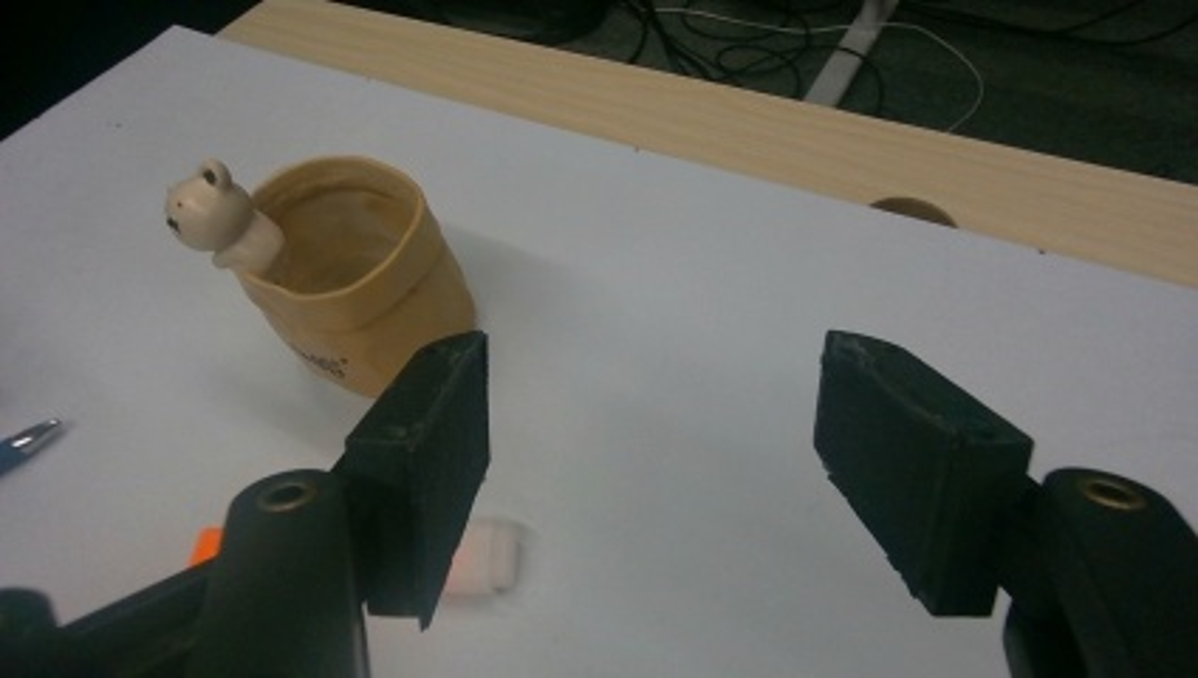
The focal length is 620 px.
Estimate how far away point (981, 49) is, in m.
1.335
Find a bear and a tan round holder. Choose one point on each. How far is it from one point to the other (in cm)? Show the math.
Bear: pixel (218, 224), depth ≈ 19.9 cm
Tan round holder: pixel (360, 295), depth ≈ 20.3 cm
Offset in the image plane ≈ 5.0 cm
Depth offset = 20.3 - 19.9 = 0.4 cm
Straight-line distance = sqrt(offset in the image plane^2 + depth offset^2) = sqrt(5.0^2 + 0.4^2) = 5.0 cm
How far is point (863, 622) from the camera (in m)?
0.198
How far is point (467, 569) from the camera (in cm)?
22.0
